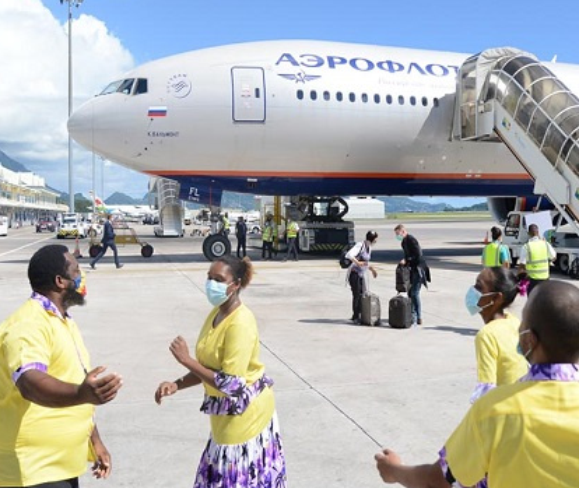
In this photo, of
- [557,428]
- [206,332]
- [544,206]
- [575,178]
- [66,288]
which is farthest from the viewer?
[544,206]

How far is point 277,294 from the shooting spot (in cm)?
1323

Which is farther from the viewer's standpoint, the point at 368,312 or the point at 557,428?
the point at 368,312

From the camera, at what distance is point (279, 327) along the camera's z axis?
981cm

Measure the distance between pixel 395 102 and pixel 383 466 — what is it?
1706 cm

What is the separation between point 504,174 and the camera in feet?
67.1

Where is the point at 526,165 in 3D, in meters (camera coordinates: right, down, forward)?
(5.90, -1.95, 16.12)

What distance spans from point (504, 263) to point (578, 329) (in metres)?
9.47

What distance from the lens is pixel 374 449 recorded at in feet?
16.6

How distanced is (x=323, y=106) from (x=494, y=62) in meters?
5.00

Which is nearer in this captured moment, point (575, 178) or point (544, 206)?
point (575, 178)

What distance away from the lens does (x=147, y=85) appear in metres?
17.2

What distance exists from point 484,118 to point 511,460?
1677cm

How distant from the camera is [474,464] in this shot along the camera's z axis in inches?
80.5

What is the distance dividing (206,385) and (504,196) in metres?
19.7

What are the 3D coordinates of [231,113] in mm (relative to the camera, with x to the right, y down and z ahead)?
(-1528, -3432, 17208)

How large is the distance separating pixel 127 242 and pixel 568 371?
1172 inches

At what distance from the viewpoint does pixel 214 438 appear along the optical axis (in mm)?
3468

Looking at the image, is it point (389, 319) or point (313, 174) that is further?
point (313, 174)

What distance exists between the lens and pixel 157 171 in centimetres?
1797

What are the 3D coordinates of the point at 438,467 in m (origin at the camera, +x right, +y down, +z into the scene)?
(0.49, 0.73, 2.20)

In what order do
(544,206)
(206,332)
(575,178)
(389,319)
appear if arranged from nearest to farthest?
(206,332) → (389,319) → (575,178) → (544,206)

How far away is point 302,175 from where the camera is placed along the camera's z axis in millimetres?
18849
